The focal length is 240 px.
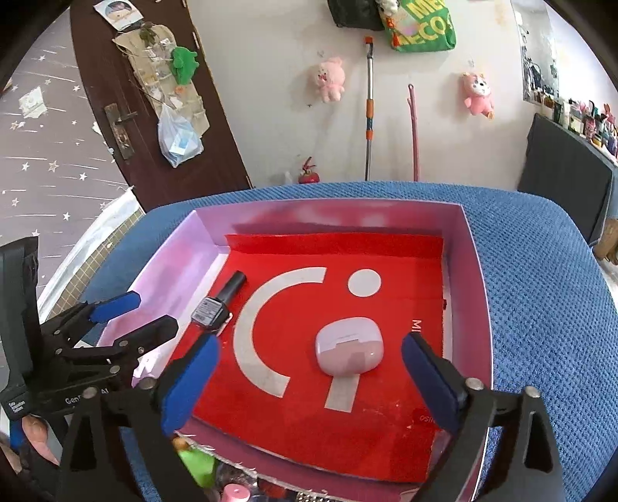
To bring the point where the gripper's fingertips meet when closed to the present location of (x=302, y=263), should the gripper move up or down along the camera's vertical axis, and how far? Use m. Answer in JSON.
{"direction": "up", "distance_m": 0.042}

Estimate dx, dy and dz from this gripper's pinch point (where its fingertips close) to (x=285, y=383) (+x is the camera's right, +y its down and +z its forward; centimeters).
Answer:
(-2.1, 5.7, 4.9)

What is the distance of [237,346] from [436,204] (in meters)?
0.226

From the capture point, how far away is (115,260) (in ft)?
1.357

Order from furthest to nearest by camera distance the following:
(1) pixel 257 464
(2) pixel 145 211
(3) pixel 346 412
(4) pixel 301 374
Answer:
(2) pixel 145 211
(4) pixel 301 374
(3) pixel 346 412
(1) pixel 257 464

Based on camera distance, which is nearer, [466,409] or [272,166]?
[466,409]

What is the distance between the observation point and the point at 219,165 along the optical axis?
1200 millimetres

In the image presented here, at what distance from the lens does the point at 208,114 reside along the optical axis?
1.031 metres

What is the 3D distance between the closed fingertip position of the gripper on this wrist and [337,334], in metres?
0.051

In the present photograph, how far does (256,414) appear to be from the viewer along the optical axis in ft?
0.534

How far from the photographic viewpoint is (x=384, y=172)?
124.0 cm

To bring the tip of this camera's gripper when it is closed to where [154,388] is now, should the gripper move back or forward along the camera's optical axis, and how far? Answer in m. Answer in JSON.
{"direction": "back", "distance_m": 0.069}

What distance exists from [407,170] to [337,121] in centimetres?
47.7

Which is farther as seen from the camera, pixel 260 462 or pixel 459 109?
pixel 459 109

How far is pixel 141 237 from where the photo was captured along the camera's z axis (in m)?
0.443

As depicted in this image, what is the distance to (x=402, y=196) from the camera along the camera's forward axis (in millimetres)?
315

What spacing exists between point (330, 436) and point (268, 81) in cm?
142.5

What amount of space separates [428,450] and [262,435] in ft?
0.405

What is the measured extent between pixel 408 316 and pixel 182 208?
0.504 meters

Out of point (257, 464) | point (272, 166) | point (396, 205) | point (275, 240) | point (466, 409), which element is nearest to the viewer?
point (466, 409)

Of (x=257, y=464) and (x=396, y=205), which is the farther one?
(x=396, y=205)

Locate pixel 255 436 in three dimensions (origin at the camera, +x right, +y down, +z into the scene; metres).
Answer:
(-0.042, 0.131, 0.148)

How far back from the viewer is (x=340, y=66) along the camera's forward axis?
2.659 ft

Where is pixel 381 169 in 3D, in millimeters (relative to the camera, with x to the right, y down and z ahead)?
(411, -571, 1231)

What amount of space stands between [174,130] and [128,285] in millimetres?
790

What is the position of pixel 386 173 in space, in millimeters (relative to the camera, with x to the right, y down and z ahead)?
(439, -553, 1241)

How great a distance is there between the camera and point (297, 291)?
24.2 cm
